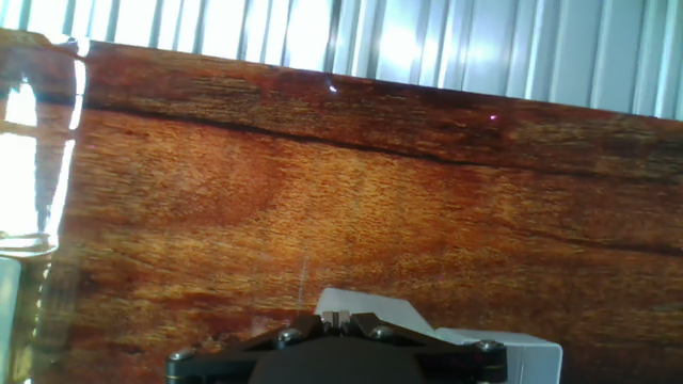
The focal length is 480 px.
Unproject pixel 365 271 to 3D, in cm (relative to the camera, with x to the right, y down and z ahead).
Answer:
(1.9, 7.6, 43.5)

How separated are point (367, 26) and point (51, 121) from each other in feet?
0.976

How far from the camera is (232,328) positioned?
1.420 ft

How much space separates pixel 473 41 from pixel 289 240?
24.7 centimetres

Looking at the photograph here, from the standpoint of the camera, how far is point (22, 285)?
43.1 cm

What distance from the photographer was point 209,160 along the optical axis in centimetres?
43.6

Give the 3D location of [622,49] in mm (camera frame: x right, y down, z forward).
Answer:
(255, -127, 444)

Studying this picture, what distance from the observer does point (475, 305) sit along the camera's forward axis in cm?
43.5

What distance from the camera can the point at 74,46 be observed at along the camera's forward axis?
0.437 meters

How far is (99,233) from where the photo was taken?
43.3 centimetres

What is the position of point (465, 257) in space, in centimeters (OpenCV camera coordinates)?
(10.9, 6.3, 43.6)

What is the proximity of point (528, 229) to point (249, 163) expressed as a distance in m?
0.260

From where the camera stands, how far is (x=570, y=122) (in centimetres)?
43.8

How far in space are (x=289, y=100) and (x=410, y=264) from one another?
18.4cm

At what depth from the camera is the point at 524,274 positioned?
0.436 m

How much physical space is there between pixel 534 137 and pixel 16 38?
477 millimetres

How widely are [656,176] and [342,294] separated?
304mm

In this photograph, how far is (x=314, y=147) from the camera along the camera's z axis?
437 mm
